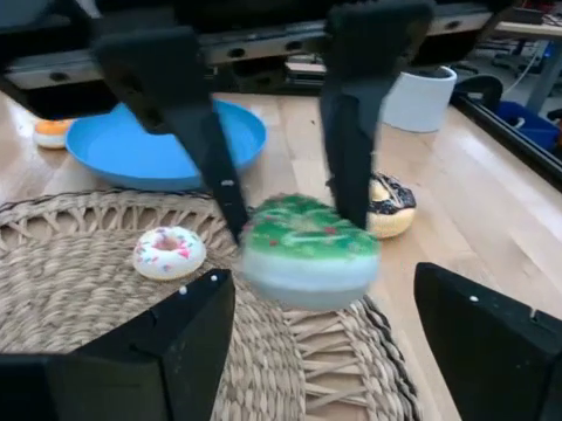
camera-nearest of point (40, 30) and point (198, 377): Point (198, 377).
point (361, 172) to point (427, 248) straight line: 229 millimeters.
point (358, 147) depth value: 117 millimeters.
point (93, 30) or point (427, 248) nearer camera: Point (93, 30).
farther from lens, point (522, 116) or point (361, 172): Point (522, 116).
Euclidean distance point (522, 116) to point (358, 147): 2971 millimeters.
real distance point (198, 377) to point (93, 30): 101 millimeters.
